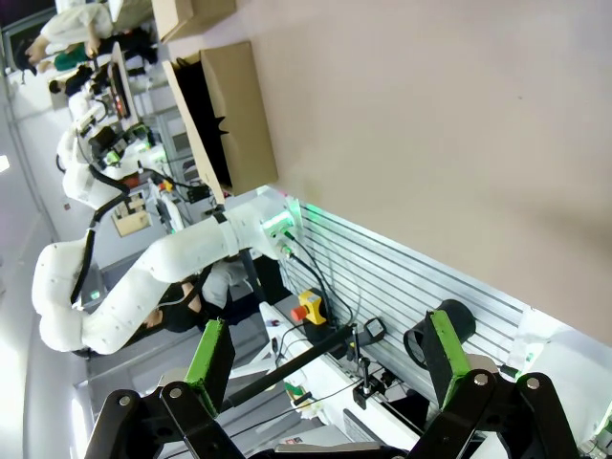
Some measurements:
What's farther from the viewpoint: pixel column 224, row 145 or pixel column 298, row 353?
Pixel column 298, row 353
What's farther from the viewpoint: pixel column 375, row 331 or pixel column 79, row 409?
Pixel column 79, row 409
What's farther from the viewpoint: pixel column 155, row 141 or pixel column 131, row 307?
Pixel column 155, row 141
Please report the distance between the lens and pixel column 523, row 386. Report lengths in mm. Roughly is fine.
89 millimetres
